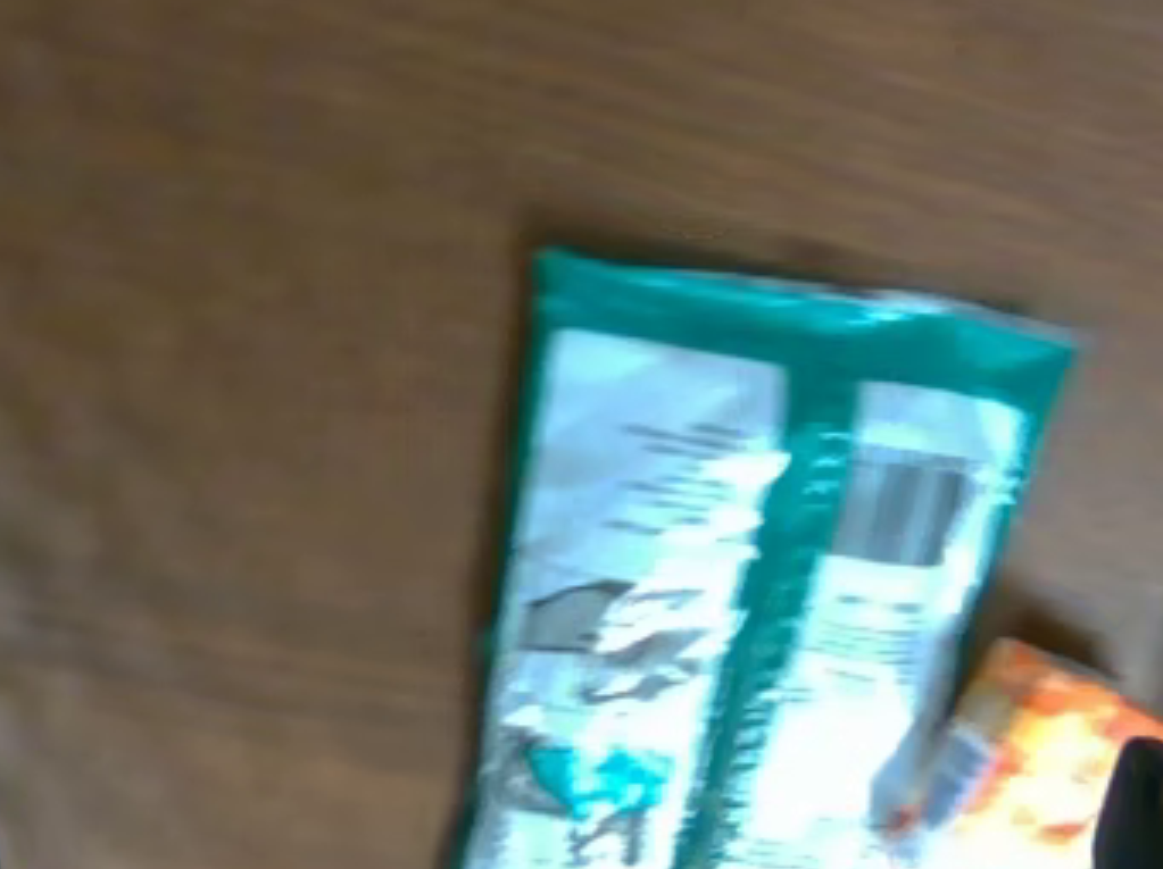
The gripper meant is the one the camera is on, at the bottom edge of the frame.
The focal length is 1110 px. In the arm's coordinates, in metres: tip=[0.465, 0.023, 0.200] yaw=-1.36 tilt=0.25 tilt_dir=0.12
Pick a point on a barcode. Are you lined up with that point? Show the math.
Barcode: at (908, 489)
Going straight down, the gripper lands at: (505, 412)
Gap right in the picture ~ 0.105 m
Gap up in the picture ~ -0.017 m
Picture right, in the arm's axes = (cos(yaw), sin(yaw)) = (cos(-1.36), sin(-1.36)) = (0.209, -0.978)
Picture up, in the arm's axes = (-sin(yaw), cos(yaw)) = (0.978, 0.209)
Move = gap right * picture right + gap up * picture up = 0.105 * (0.209, -0.978) + (-0.017) * (0.978, 0.209) = (0.005, -0.106) m
Goal = tip + move = (0.465, 0.023) + (0.005, -0.106) = (0.470, -0.083) m
Distance to move = sqrt(0.005**2 + (-0.106)**2) = 0.106 m
Lined up (within 0.02 m)? 0.106 >= 0.02, so no
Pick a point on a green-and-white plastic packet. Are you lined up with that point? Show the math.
Green-and-white plastic packet: at (779, 434)
Going straight down, the gripper lands at: (505, 412)
Gap right in the picture ~ 0.069 m
Gap up in the picture ~ -0.002 m
Picture right, in the arm's axes = (cos(yaw), sin(yaw)) = (cos(-1.36), sin(-1.36)) = (0.209, -0.978)
Picture up, in the arm's axes = (-sin(yaw), cos(yaw)) = (0.978, 0.209)
Move = gap right * picture right + gap up * picture up = 0.069 * (0.209, -0.978) + (-0.002) * (0.978, 0.209) = (0.012, -0.068) m
Goal = tip + move = (0.465, 0.023) + (0.012, -0.068) = (0.477, -0.045) m
Distance to move = sqrt(0.012**2 + (-0.068)**2) = 0.069 m
Lined up (within 0.02 m)? 0.069 >= 0.02, so no
